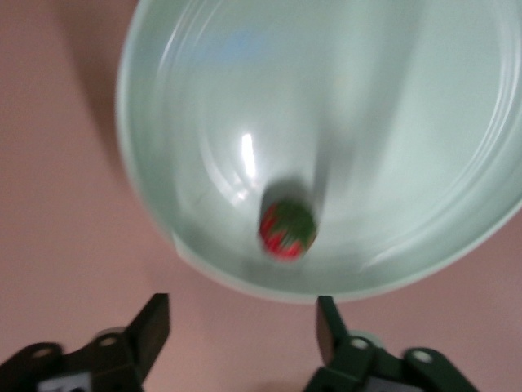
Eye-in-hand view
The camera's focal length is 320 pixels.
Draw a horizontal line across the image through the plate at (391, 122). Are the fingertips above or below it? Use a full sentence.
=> The fingertips appear below the plate at (391, 122) in the image.
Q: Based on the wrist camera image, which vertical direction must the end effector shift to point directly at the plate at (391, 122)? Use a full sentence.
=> In the camera picture, the jaws need to travel toward the plate at (391, 122) by going up.
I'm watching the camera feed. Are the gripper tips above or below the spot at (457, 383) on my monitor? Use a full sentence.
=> The gripper tips appear above the spot at (457, 383) in the photo.
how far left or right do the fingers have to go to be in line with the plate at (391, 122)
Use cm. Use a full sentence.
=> Measured left/right from the fingertips, the plate at (391, 122) sits 7.4cm to the right.
